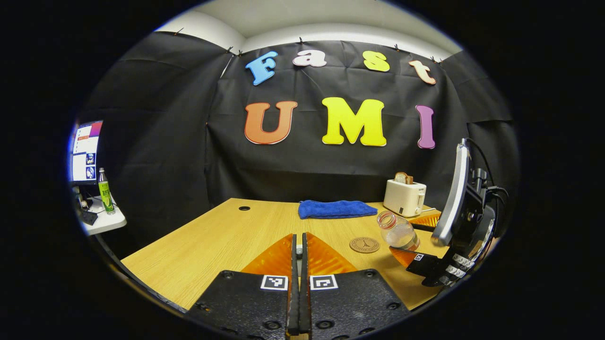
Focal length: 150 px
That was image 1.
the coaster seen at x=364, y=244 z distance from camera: 34.4 centimeters.
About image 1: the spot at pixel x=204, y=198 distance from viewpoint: 69.5 centimeters.
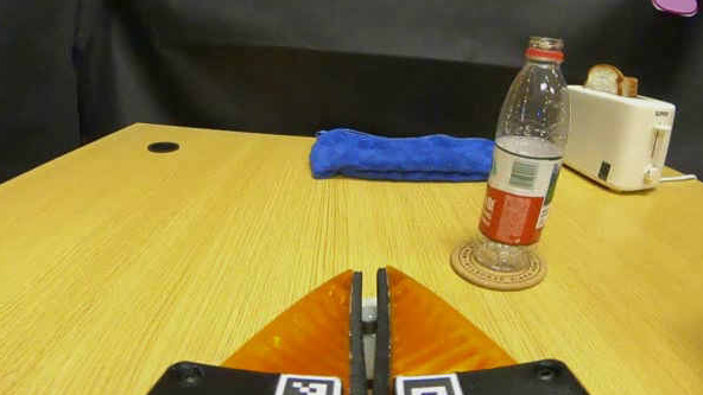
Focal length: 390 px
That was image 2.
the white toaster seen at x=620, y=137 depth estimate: 45.9 centimeters.
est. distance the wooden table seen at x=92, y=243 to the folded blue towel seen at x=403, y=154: 41.8 centimeters.
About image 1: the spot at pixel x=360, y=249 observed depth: 32.5 centimeters.
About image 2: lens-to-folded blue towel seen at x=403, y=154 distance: 53.4 centimeters.
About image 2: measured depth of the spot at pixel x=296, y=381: 7.7 centimeters.
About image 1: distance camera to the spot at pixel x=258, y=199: 77.1 centimeters.
